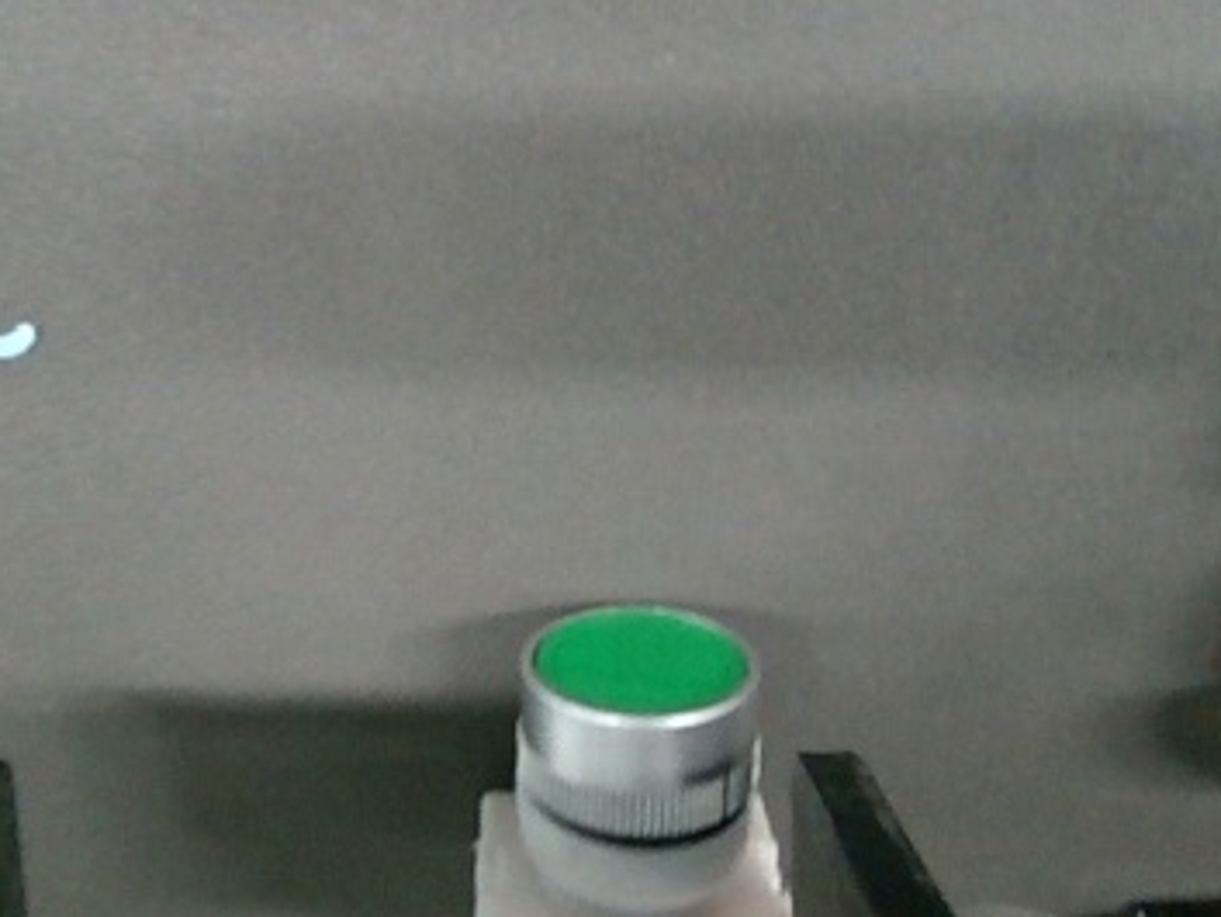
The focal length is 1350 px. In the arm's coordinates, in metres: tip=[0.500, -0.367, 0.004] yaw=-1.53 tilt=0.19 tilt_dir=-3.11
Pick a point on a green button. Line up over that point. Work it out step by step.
Green button: pixel (648, 662)
Spot straight below the gripper: (415, 794)
Offset right in the picture ≈ 0.028 m
Offset up in the picture ≈ 0.027 m
Picture right, in the arm's axes = (cos(yaw), sin(yaw)) = (cos(-1.53), sin(-1.53)) = (0.041, -0.999)
Picture up, in the arm's axes = (-sin(yaw), cos(yaw)) = (0.999, 0.041)
Move = offset right × picture right + offset up × picture up = 0.028 × (0.041, -0.999) + 0.027 × (0.999, 0.041) = (0.028, -0.027) m
Goal = tip + move = (0.500, -0.367) + (0.028, -0.027) = (0.528, -0.394) m
Distance to move = √(0.028² + (-0.027)²) = 0.039 m
Lined up already (within 0.02 m)? 0.039 ≥ 0.02, so no
